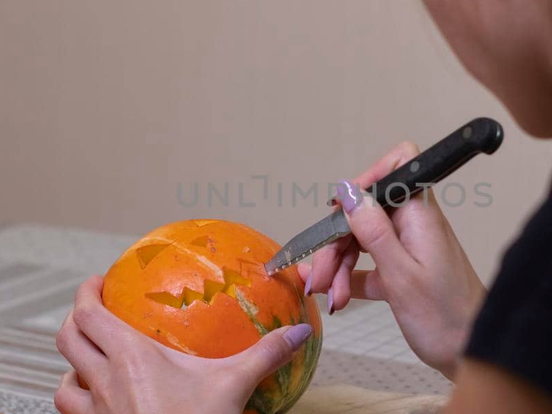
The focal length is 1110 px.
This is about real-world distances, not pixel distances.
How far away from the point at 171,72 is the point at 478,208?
2.73ft

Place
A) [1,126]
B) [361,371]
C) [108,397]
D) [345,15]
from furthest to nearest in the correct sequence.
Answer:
[1,126] > [345,15] > [361,371] > [108,397]

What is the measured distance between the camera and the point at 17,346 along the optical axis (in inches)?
52.7

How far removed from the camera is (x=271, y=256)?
1.03 metres

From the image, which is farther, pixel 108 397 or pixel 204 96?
pixel 204 96

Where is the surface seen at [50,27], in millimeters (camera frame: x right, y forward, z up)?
(-584, 2897, 465)

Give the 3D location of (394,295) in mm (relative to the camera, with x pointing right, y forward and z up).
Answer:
(109, 1009, -81)

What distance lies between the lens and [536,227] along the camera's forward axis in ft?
1.68

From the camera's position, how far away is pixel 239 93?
261cm

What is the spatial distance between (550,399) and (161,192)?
2338 mm

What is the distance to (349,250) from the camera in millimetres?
1062

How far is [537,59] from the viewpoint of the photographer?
678 millimetres

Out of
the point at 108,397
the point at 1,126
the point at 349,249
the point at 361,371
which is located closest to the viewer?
the point at 108,397

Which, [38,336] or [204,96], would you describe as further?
[204,96]

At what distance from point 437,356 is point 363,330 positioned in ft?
1.47

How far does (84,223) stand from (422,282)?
2039 mm

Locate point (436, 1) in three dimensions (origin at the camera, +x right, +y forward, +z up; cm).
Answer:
(11, 72, 14)

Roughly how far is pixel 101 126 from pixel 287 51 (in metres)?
0.59

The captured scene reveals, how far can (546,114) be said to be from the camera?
2.41 ft

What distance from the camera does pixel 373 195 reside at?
1008 millimetres

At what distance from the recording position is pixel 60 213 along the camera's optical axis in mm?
2973

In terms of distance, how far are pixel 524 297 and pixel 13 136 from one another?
104 inches

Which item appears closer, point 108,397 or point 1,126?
point 108,397
